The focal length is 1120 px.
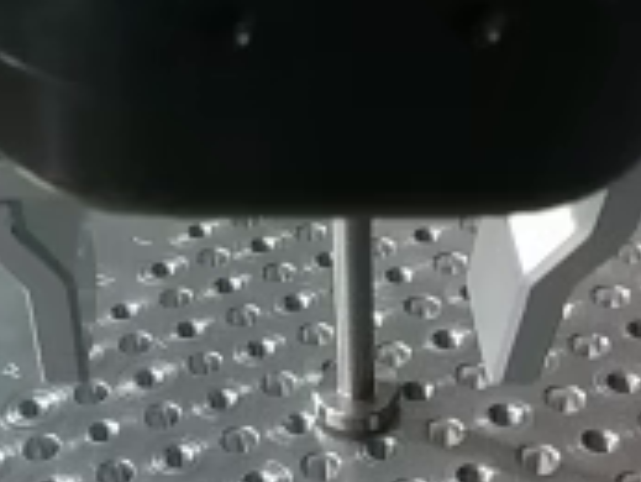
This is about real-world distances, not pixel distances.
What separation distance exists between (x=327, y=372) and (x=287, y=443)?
0.025 m

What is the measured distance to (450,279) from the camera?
0.966 ft

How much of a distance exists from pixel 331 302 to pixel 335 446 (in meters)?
0.051

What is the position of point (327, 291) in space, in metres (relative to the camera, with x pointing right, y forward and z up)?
(0.002, 0.292, -0.013)

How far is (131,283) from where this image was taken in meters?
0.298

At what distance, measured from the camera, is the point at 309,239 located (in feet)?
1.021

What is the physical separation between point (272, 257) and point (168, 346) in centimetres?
4.4

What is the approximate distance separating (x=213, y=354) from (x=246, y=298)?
0.023 m

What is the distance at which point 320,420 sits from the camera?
0.252 metres

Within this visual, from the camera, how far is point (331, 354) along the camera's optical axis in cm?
27.0

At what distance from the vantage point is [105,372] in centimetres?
26.8

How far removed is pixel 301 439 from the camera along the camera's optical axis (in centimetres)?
24.7

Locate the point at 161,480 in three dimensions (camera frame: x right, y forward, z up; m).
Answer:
(-0.034, 0.238, -0.052)

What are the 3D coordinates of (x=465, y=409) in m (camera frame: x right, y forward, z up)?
(0.032, 0.254, -0.038)

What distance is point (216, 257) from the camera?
0.307m

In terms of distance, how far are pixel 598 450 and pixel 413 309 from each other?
0.060m

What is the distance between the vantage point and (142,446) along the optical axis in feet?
0.811

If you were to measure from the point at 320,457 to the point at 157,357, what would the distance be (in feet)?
0.171
